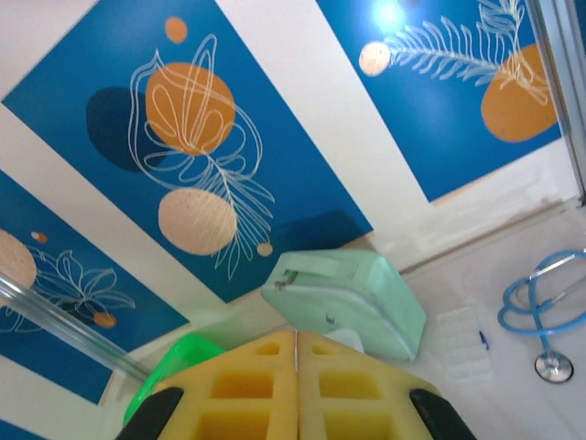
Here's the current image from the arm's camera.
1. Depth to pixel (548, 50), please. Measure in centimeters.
54.7 centimeters.
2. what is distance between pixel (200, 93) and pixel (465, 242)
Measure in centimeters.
61.5 centimeters.
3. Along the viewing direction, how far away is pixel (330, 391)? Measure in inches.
2.9 inches.
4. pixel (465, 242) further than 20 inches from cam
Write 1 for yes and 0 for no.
1
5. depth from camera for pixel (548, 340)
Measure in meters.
0.540 meters.
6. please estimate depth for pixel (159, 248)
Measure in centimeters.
80.7 centimeters.
